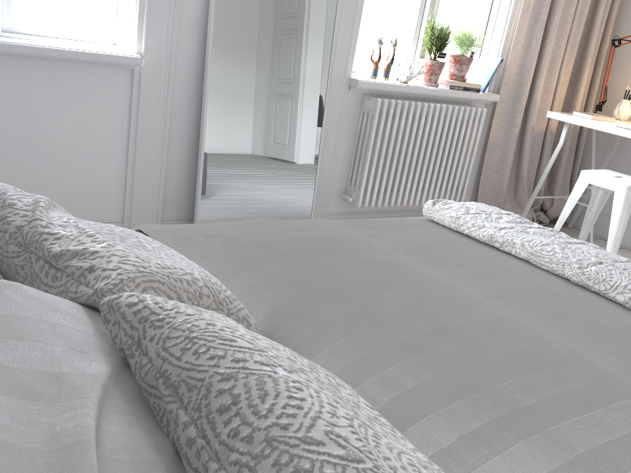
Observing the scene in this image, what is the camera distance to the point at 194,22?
9.30ft

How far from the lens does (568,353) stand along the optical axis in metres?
1.11

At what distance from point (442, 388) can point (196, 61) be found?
91.4 inches

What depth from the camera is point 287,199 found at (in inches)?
130

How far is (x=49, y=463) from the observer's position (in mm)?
540

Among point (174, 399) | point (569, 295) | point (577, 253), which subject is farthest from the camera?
point (577, 253)

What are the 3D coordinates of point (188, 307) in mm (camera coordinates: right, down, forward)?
(-145, 81, 732)

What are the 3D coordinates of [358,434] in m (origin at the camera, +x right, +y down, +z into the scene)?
(0.04, 0.18, 0.57)

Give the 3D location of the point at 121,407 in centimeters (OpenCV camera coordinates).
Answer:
(-20, 18, 66)

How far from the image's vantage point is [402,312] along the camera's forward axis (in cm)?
113

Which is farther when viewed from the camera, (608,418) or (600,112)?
(600,112)

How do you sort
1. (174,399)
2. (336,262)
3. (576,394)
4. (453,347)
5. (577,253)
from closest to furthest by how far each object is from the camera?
(174,399) < (576,394) < (453,347) < (336,262) < (577,253)

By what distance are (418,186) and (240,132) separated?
121 cm

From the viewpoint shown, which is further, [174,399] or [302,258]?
[302,258]

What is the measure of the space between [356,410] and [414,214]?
11.1 ft

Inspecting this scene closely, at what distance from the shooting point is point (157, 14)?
8.91ft

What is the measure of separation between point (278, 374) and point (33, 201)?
64cm

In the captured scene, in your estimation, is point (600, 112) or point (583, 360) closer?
point (583, 360)

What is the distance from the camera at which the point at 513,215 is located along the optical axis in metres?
2.05

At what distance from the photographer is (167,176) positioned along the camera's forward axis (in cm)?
302

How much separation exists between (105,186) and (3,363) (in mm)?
2357

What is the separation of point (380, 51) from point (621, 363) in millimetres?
2530

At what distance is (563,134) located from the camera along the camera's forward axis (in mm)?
3863
